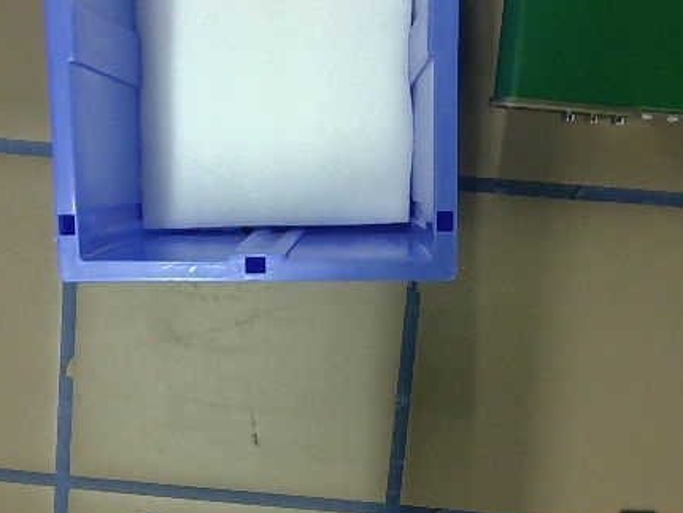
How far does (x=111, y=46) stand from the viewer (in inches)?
16.49

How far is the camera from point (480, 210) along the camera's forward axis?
1.663 feet

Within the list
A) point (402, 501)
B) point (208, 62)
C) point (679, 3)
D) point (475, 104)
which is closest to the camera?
point (679, 3)

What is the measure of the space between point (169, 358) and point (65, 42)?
0.242m

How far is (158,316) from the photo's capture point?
52.2cm

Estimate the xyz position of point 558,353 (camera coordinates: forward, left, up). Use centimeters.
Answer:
(51.8, -15.2, -6.8)

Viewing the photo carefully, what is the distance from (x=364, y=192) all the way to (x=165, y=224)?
0.130 m

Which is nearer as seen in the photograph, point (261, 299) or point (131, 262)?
point (131, 262)

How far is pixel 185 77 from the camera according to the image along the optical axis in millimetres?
464

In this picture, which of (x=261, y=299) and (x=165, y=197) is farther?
(x=261, y=299)

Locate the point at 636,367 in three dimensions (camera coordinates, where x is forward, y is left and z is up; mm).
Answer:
(517, -206, -78)

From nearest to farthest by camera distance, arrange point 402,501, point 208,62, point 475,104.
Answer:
1. point 208,62
2. point 475,104
3. point 402,501

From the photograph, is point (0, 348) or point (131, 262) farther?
point (0, 348)

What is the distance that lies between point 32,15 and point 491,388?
0.409 meters

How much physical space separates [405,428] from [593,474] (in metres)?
0.138

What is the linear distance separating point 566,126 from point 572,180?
3.7cm

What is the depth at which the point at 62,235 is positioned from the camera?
373mm

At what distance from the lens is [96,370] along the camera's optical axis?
52.9 centimetres

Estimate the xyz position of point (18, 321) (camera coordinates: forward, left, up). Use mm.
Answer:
(526, 233, -47)

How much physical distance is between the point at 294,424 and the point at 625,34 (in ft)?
1.094

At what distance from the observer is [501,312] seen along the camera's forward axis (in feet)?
1.690

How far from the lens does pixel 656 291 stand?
0.510m

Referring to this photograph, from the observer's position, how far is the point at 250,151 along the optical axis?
18.48 inches
